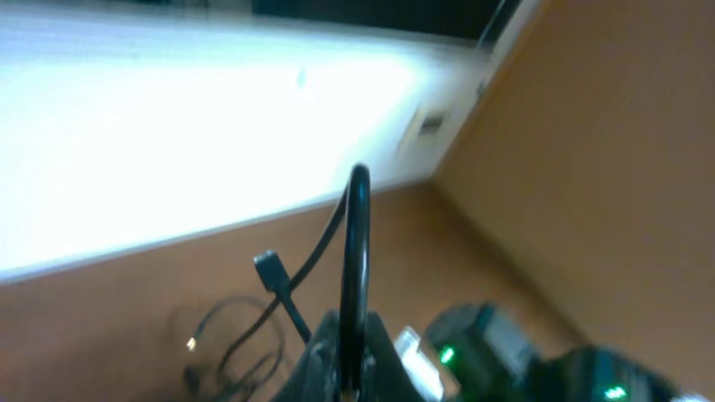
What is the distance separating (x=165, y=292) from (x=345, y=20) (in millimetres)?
541

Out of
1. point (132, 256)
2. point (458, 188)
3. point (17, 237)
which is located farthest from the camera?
point (458, 188)

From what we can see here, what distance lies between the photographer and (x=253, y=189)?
727 millimetres

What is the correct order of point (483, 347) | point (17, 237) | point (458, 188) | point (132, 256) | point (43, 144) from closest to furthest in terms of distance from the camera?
point (483, 347)
point (43, 144)
point (17, 237)
point (132, 256)
point (458, 188)

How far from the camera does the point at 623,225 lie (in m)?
0.76

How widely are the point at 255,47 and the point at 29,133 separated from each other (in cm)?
29.2

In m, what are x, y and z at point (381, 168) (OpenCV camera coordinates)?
(0.060, -0.088, 0.954)

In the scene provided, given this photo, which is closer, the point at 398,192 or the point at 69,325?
the point at 69,325

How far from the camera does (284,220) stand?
78.5 centimetres

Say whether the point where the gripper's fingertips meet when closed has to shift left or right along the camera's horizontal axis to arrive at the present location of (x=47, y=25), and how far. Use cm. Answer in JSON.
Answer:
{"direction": "left", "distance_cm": 31.4}

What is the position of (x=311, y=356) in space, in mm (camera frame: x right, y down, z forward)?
(-9, 29, 67)

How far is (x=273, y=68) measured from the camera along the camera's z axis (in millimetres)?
550

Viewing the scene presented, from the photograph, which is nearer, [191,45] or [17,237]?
[191,45]

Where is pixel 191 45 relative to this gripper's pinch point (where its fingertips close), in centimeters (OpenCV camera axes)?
(-21.1, -23.2, 36.2)

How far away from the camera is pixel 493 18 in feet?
2.69

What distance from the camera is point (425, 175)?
1.10 meters

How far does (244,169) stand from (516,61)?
2.223 ft

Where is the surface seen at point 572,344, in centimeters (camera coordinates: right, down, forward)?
(49.7, 33.2, 83.5)

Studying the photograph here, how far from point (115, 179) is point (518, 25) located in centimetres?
88.3

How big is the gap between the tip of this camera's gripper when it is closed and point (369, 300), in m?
0.65

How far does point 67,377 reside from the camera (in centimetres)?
47.3

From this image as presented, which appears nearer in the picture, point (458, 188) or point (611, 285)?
point (611, 285)

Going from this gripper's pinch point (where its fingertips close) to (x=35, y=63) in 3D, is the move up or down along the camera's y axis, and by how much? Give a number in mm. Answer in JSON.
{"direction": "up", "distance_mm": 180}

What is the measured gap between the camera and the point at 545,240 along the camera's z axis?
89.2 cm

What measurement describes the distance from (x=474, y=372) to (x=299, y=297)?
1.402ft

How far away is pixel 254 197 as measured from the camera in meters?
0.75

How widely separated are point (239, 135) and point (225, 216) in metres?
0.20
